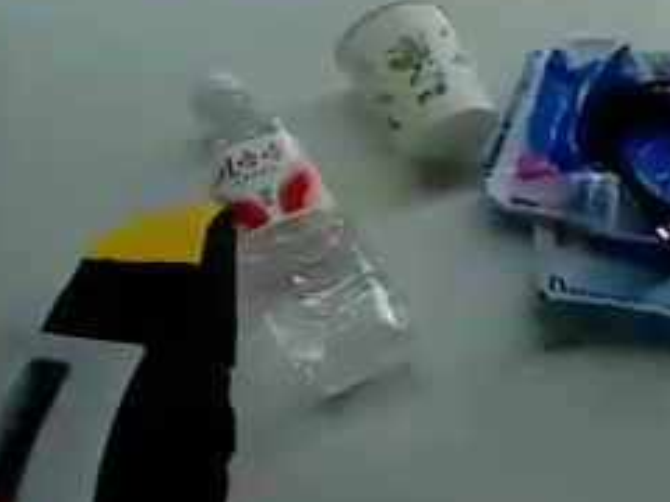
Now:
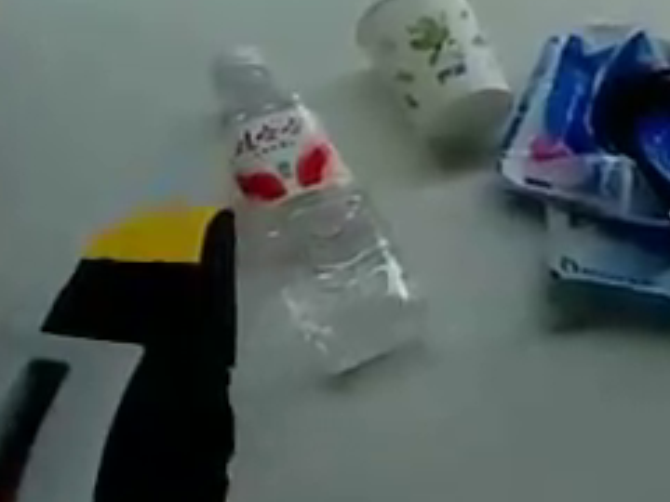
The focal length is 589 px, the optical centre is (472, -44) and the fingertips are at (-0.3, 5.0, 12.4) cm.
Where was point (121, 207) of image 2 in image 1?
[112, 219]
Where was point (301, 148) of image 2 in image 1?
[283, 174]
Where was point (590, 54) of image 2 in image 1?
[574, 68]
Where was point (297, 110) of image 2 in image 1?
[278, 134]
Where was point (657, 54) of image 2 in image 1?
[641, 67]
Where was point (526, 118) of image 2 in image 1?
[510, 135]
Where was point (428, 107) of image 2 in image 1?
[410, 129]
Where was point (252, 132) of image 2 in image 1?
[233, 158]
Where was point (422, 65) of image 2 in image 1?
[403, 86]
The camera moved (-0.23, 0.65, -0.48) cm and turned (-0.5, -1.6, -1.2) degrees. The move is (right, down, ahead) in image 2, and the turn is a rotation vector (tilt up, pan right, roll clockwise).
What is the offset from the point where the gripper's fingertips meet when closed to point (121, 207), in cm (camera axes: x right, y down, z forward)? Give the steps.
In image 1: (112, 219)
Lens distortion: too large to triangulate
Estimated depth ~ 24.3 cm
Right of the camera ~ -18.1 cm
Down from the camera ~ 13.0 cm
Offset = (right, down, depth) - fingertips = (-18.1, 13.0, 24.3) - (-0.3, 5.0, 12.4) = (-17.8, 8.0, 11.9) cm
Is that point where the fingertips would close? no
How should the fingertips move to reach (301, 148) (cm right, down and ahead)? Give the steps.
In image 1: (283, 174)
Lens distortion: too large to triangulate
Estimated depth ~ 23.9 cm
Right of the camera ~ -7.5 cm
Down from the camera ~ 8.4 cm
Offset = (right, down, depth) - fingertips = (-7.5, 8.4, 23.9) - (-0.3, 5.0, 12.4) = (-7.2, 3.4, 11.5) cm
Is that point where the fingertips would close? no
